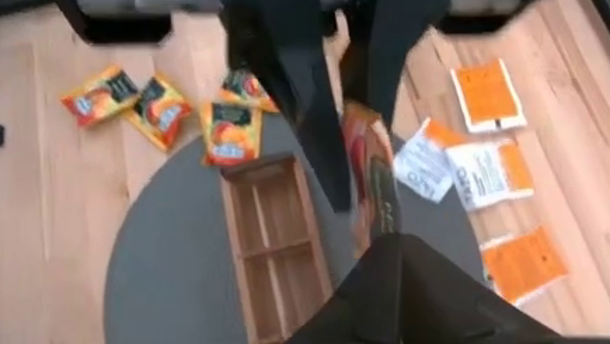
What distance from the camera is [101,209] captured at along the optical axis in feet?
1.650

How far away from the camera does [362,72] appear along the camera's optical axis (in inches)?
6.49

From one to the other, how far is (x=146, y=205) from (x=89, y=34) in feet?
1.119

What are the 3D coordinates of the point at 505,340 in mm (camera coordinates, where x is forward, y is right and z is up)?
(55, 26, -22)

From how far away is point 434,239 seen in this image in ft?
1.449

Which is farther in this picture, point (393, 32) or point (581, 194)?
point (581, 194)

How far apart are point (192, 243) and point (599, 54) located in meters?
0.496

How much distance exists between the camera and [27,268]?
493 millimetres

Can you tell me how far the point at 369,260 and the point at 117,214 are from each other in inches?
18.23

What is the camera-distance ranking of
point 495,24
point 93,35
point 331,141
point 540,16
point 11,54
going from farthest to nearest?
point 11,54 → point 540,16 → point 495,24 → point 93,35 → point 331,141

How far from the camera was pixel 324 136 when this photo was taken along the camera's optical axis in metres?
0.155

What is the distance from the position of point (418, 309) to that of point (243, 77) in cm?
46.9

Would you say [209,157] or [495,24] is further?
[209,157]

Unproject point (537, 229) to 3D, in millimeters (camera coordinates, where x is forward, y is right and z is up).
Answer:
(429, 233, -58)

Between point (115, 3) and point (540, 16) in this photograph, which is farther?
point (540, 16)

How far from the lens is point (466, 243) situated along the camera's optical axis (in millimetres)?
436

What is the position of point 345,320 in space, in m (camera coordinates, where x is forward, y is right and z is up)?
(0.064, 0.006, -0.021)

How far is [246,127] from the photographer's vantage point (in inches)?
19.90

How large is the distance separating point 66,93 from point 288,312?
1.196ft

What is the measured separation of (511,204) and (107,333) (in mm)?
420

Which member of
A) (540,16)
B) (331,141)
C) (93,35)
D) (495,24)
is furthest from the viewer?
(540,16)

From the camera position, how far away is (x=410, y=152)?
0.470m

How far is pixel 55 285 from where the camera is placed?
1.584ft
